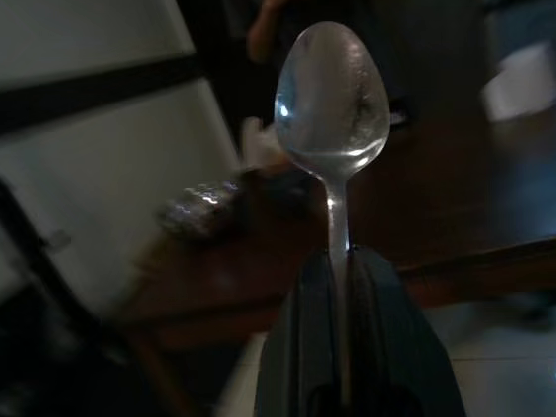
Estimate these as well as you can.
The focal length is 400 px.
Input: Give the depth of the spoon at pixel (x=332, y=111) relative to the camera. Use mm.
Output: 128 millimetres
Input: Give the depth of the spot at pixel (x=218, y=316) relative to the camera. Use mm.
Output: 463 millimetres
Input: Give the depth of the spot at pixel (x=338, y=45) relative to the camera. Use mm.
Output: 130 millimetres
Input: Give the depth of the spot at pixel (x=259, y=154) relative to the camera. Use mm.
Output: 927 millimetres
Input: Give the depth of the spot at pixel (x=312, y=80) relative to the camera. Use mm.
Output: 129 millimetres
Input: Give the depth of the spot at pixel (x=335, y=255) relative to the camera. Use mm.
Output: 103 millimetres
